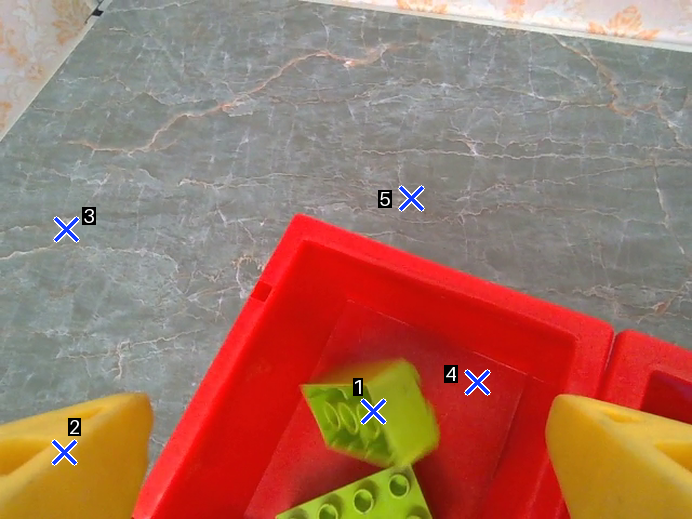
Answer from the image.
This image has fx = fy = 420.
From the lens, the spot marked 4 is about 20.3 cm away.
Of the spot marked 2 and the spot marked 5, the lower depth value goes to the spot marked 2.
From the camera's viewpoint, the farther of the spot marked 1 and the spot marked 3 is the spot marked 3.
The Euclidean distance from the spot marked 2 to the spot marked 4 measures 17.6 cm.
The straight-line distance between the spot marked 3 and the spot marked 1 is 26.3 cm.
